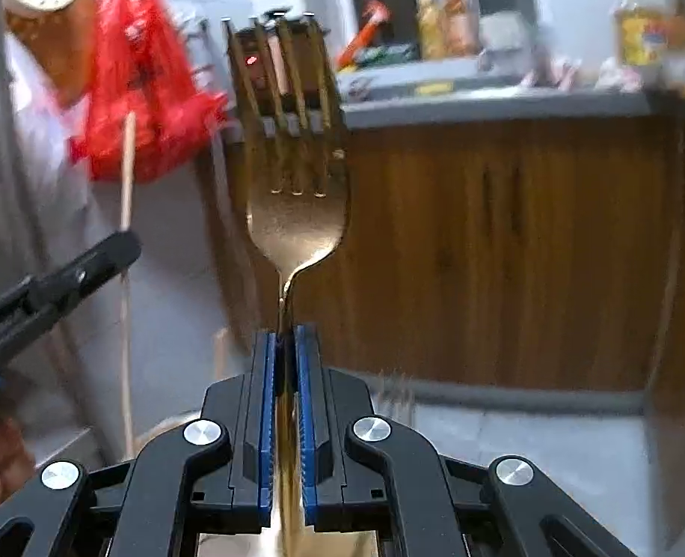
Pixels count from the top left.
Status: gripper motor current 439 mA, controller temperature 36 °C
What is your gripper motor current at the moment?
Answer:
The gripper motor current is 439 mA.
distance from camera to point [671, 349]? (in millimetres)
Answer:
Approx. 810 millimeters.
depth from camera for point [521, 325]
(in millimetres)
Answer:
Approx. 1019 millimeters.
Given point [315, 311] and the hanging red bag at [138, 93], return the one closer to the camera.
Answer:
The hanging red bag at [138, 93].
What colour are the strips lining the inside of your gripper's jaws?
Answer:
Blue
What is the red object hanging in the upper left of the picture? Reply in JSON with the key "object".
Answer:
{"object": "plastic bag"}
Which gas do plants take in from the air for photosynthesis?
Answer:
Carbon dioxide
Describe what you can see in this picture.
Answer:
A black gripper holds a metal fork upright in a kitchen, with wooden cabinets under a cluttered grey counter and a red plastic bag hanging at the left.
